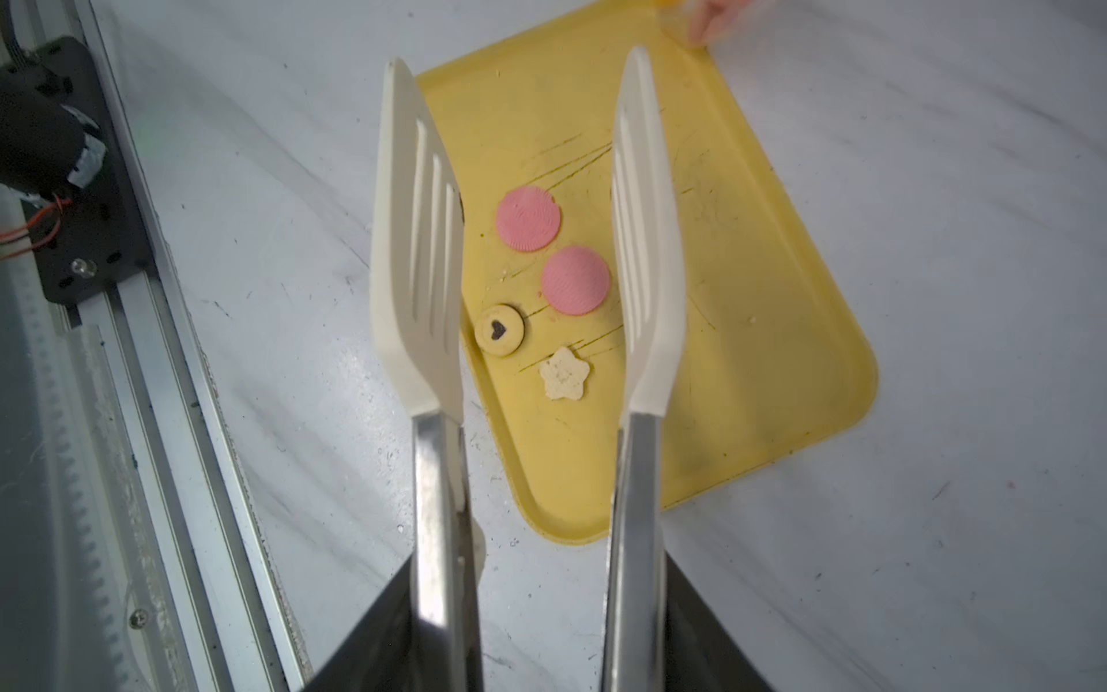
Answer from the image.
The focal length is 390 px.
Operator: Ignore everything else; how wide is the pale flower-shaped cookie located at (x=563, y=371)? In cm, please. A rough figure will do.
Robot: 3
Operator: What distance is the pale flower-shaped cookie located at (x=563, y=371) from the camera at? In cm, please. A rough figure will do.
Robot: 23
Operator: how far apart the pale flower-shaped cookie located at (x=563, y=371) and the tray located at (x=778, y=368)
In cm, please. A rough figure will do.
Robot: 13
